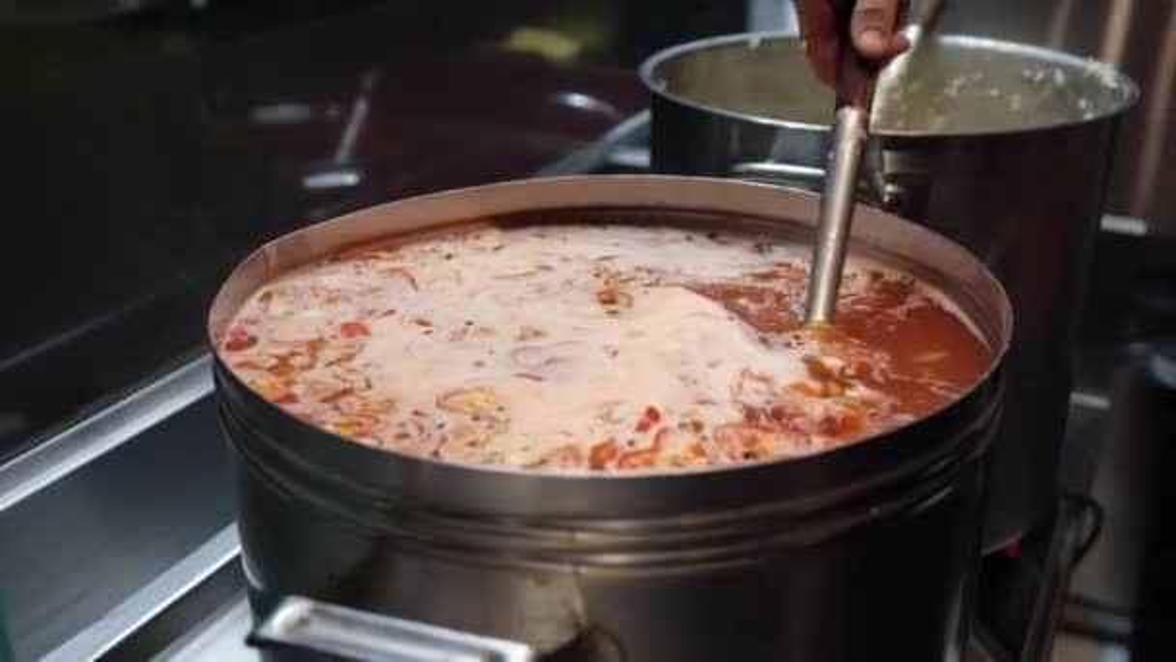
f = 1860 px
[request] How far from the camera would you say the pot handle at (817, 179) is?
[reply] 1.29 m
[request] Given the spot at (1159, 484) and the large stainless steel pot at (939, 175), return the one closer to the camera.
[reply] The large stainless steel pot at (939, 175)
[request] Depth estimate for the spot at (291, 12), please.
[reply] 1.73 m
